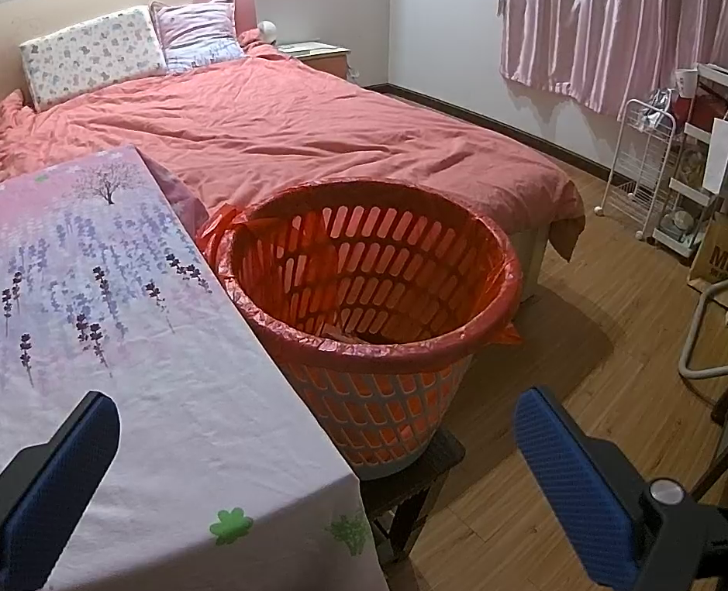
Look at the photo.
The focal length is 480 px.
The camera sees pixel column 619, row 174 at a depth of 2161 millimeters.
The camera sees pixel column 560, row 119 at a depth of 2379 millimeters.
The camera sees pixel column 167, row 163 at a depth of 1175 millimeters.
The camera sees pixel column 198, row 535 at a depth of 210 millimeters.
The camera sees pixel column 283, row 503 at a depth of 230 millimeters.
The camera sees pixel column 353, row 123 at a depth of 1404 millimeters.
Relative to the camera, pixel column 339, row 227 sits at a depth of 558 millimeters.
